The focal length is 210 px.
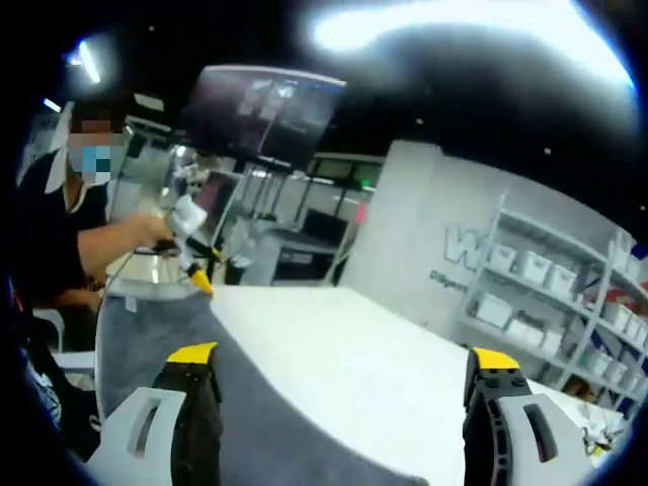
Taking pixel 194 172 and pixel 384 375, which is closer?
pixel 384 375

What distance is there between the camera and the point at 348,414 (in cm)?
33.1

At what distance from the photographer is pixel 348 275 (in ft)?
10.352

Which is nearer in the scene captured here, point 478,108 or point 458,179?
point 478,108

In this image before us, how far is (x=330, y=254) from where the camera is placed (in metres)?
2.993

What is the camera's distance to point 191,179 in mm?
3474

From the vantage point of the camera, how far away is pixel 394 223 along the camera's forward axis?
280.0 centimetres

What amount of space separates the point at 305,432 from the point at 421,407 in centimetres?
30.1

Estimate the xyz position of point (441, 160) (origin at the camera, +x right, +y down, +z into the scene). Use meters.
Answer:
(1.463, -1.259, 2.530)

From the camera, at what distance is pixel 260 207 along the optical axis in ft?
16.800

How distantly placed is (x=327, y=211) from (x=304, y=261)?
1.758 m

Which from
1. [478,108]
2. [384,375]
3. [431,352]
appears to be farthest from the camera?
[478,108]

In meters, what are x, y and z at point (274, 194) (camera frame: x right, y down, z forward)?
(-1.477, -1.364, 4.920)

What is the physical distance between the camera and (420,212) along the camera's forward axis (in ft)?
8.636

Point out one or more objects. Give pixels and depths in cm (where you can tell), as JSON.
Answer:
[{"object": "towel", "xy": [223, 375], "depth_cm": 31.7}, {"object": "dark screen", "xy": [263, 111], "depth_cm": 54.2}, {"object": "person", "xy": [71, 223]}]

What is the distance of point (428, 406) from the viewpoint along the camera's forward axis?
39.7 cm

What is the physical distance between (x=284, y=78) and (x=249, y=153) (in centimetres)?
28.6

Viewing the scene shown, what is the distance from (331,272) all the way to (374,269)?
0.620 metres
